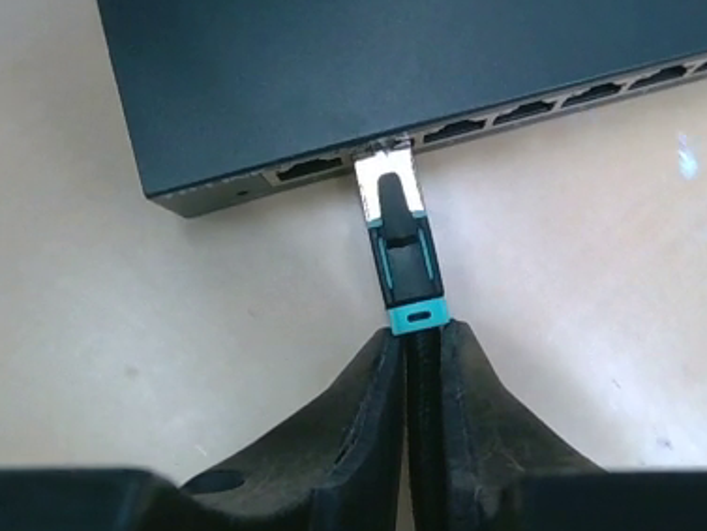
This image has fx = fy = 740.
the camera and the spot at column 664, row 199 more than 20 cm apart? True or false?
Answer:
false
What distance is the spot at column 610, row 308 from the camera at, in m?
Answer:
approx. 0.15 m
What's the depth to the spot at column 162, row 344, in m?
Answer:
approx. 0.15 m
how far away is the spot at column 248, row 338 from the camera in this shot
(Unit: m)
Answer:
approx. 0.15 m
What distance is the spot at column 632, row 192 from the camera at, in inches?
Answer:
approx. 6 in
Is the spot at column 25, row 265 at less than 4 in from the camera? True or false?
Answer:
false
